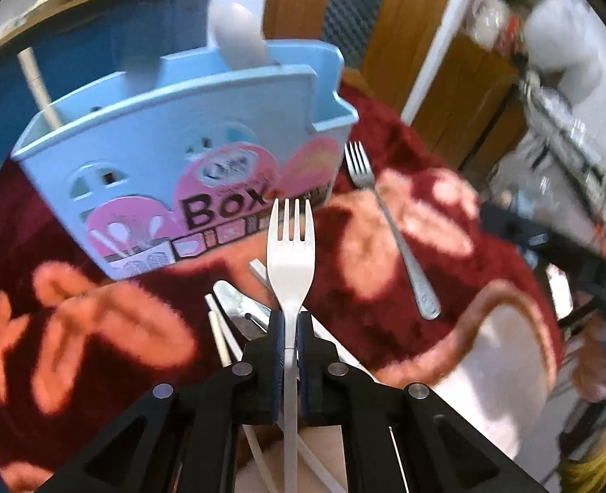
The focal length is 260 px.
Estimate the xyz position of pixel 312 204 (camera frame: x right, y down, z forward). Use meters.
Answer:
(0.007, -0.032, 0.197)

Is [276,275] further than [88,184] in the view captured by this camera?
Yes

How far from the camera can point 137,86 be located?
0.104m

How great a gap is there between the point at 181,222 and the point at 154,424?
0.106m

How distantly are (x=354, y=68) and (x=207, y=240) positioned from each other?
55.71 inches

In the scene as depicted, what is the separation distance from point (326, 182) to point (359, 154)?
0.089 metres

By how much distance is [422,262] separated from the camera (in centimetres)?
18.6

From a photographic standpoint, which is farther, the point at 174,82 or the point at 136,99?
the point at 174,82

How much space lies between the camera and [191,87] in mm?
77

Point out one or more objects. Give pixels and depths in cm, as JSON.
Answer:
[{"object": "white fork", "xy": [290, 253], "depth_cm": 13.3}, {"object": "blue box", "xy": [190, 166], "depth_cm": 10.6}, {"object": "red blanket", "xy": [89, 321], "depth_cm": 11.5}, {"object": "metal utensil", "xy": [239, 304], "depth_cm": 13.8}]

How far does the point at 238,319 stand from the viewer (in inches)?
5.27

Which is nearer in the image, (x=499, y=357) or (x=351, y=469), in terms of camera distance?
(x=351, y=469)

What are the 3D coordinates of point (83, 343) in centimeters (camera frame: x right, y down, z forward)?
(-13.6, 5.9, 10.7)

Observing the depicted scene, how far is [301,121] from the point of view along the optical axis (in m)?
0.121

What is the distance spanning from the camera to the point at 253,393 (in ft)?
0.231

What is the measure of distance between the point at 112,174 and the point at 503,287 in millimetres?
303

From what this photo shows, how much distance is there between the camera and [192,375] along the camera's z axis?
0.117 metres

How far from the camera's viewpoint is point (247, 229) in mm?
170
